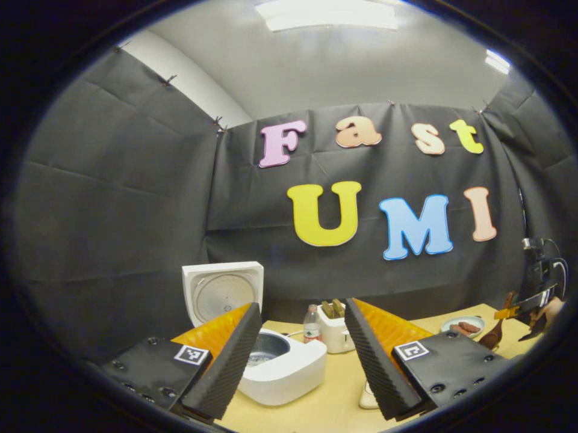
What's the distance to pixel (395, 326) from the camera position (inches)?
3 inches.
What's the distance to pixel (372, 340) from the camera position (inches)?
3 inches.
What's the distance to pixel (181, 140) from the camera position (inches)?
36 inches.
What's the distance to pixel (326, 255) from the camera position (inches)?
33 inches.
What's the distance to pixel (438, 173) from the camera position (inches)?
29 inches.
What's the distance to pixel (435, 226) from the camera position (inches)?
28 inches.
